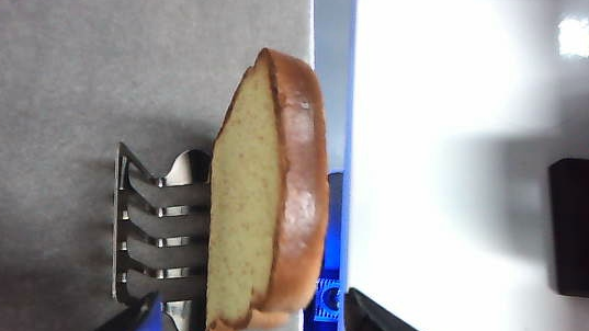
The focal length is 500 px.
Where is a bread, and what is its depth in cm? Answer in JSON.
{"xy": [269, 161], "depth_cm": 17.6}
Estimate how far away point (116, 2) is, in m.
0.342
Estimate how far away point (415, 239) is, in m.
0.303
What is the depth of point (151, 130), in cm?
31.6
